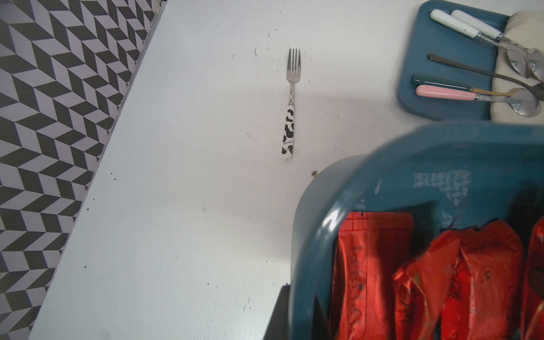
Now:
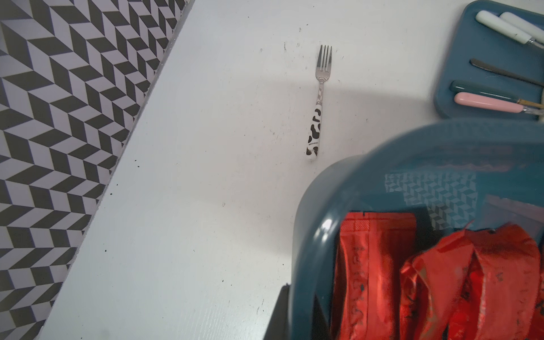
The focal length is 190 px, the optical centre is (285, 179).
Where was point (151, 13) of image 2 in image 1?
[119, 26]
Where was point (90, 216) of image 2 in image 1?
[67, 234]
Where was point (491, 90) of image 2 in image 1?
[447, 81]
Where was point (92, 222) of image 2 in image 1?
[70, 240]
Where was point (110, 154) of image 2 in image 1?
[85, 169]
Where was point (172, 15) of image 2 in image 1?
[142, 27]
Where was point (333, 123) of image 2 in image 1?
[306, 122]
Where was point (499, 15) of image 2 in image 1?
[450, 13]
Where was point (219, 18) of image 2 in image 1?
[190, 27]
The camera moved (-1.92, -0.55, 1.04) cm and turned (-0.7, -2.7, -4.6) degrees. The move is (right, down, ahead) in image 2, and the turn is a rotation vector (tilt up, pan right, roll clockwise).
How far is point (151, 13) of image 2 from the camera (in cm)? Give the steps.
In image 1: (119, 26)
Lens distortion: small, but non-square pixels can throw off triangulation
Estimated depth: about 36.0 cm
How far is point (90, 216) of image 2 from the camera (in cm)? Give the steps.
In image 1: (67, 234)
Lens distortion: small
Corrected for the turn = (67, 234) rotated by (0.7, 2.7, 4.6) degrees = (84, 212)
Disparity in x = 84 - 90 = -6 px, too small to triangulate
Estimated depth: about 30.3 cm
